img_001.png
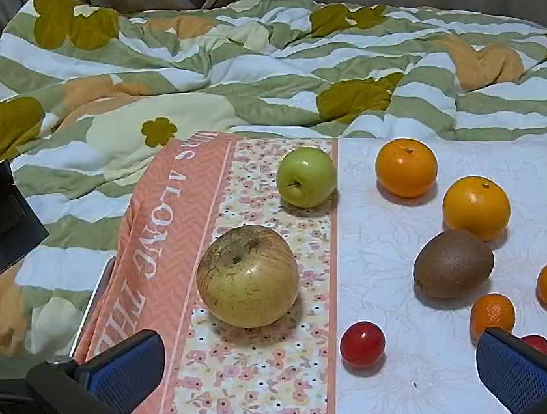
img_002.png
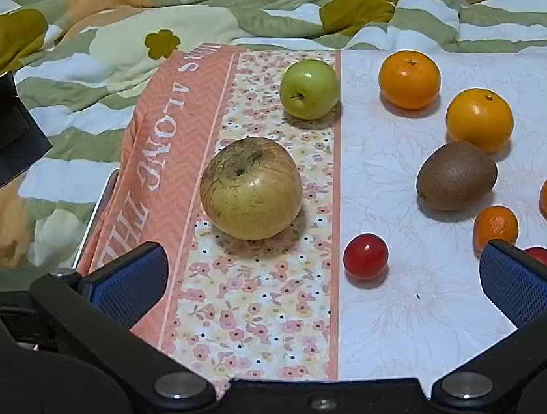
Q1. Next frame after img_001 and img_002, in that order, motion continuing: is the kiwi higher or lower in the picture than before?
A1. higher

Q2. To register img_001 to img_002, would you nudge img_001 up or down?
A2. up

